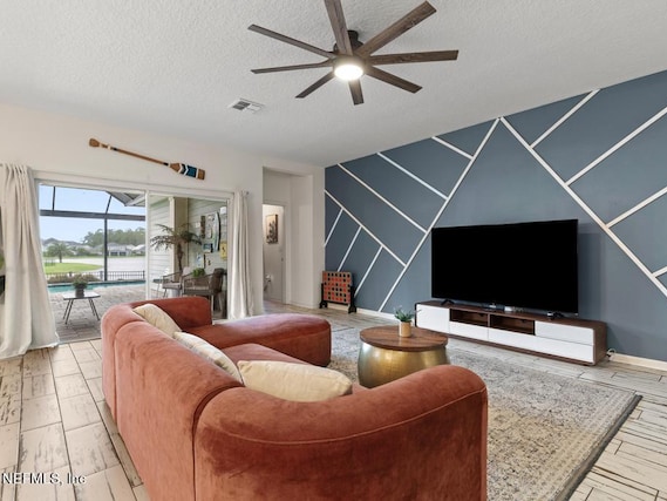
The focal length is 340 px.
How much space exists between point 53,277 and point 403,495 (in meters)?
5.18

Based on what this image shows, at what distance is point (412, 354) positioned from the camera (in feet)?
8.19

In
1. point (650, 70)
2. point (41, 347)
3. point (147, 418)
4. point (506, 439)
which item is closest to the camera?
point (147, 418)

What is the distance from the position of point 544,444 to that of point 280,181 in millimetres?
6101

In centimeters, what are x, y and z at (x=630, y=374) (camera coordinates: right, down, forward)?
(271, 113, 319)

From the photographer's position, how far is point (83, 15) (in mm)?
2345

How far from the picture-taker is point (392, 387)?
1.14 meters

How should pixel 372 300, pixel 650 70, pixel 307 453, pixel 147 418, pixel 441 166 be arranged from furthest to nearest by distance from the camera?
1. pixel 372 300
2. pixel 441 166
3. pixel 650 70
4. pixel 147 418
5. pixel 307 453

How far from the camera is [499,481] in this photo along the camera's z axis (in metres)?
1.73

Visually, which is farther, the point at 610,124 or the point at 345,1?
the point at 610,124

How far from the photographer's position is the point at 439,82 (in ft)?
11.2

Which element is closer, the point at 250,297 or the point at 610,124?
the point at 610,124

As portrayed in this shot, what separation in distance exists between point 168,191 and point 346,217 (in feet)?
9.95

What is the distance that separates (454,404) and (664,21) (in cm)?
326

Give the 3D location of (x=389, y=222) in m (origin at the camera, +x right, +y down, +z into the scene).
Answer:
(0.92, -0.46, 5.64)

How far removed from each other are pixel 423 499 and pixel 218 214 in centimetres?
531

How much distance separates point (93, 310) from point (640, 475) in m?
6.41

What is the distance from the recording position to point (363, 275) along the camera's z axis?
608 centimetres

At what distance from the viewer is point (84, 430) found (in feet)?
7.13

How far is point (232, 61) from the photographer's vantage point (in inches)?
116

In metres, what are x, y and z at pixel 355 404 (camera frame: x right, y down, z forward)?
(0.07, 0.45, 1.02)

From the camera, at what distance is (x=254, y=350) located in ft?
8.14

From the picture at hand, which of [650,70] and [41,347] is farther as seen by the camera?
[41,347]
